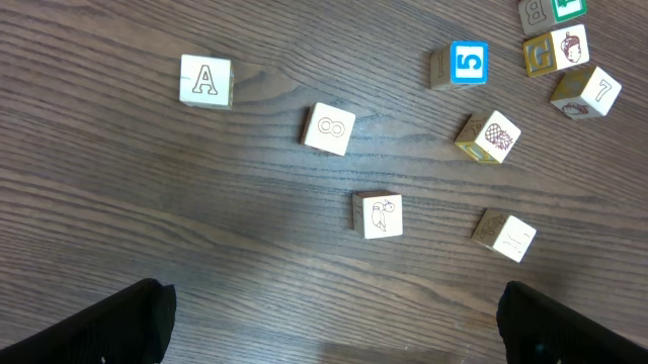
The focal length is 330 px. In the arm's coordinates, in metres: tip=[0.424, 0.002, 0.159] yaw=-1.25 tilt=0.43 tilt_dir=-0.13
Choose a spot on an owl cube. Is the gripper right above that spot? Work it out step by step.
Owl cube: pixel (378, 214)
Spot straight below the gripper: (282, 210)
Offset right in the picture ≈ 0.067 m
Offset up in the picture ≈ 0.001 m
Picture right, in the arm's axes = (cos(yaw), sin(yaw)) = (cos(-1.25), sin(-1.25)) = (0.315, -0.949)
Picture up, in the arm's axes = (-sin(yaw), cos(yaw)) = (0.949, 0.315)
Move = offset right × picture right + offset up × picture up = 0.067 × (0.315, -0.949) + 0.001 × (0.949, 0.315) = (0.022, -0.063) m
Goal = tip + move = (0.424, 0.002) + (0.022, -0.063) = (0.446, -0.061) m
Distance to move = √(0.022² + (-0.063)²) = 0.067 m
Lined up (within 0.02 m)? 0.067 ≥ 0.02, so no
